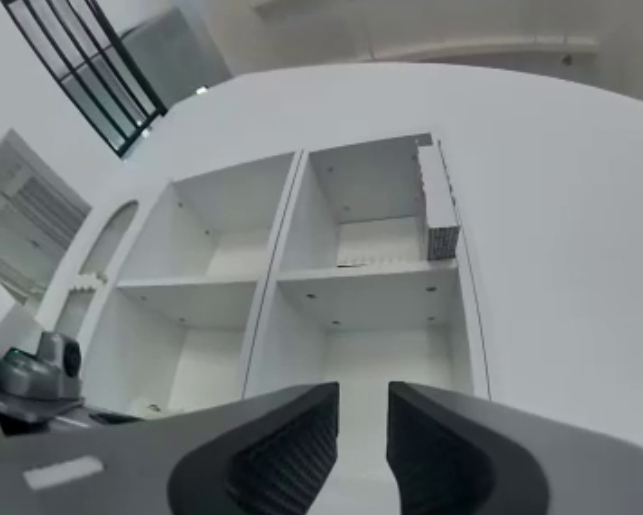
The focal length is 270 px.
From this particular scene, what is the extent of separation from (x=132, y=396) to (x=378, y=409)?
0.549m

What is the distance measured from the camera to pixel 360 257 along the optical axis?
0.663 metres

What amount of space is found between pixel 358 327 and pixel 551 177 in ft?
2.130

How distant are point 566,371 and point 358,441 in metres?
0.404

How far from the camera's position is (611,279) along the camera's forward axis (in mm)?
387

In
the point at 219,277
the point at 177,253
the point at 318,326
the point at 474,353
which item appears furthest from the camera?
the point at 177,253

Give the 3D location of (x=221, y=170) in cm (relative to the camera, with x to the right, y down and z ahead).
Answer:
(-25.2, -21.2, 65.4)

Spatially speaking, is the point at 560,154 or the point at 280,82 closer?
the point at 560,154

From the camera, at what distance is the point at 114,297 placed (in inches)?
21.70

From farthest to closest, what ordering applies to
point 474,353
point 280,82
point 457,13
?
1. point 457,13
2. point 280,82
3. point 474,353

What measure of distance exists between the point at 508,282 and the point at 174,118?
98.40 inches

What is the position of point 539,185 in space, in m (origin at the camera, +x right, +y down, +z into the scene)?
(0.564, -0.191, 0.566)

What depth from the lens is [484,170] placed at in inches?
25.72

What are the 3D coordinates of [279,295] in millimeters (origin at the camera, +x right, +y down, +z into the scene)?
(-64, 56, 409)

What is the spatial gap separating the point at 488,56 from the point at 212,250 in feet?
13.147

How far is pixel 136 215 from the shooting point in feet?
2.198

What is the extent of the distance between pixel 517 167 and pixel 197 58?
11.941 ft

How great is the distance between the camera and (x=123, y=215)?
729 millimetres

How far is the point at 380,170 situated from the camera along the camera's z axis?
22.43 inches

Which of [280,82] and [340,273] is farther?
[280,82]

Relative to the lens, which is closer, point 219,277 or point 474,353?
point 474,353

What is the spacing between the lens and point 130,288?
0.548m

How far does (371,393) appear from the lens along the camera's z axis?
0.485 metres
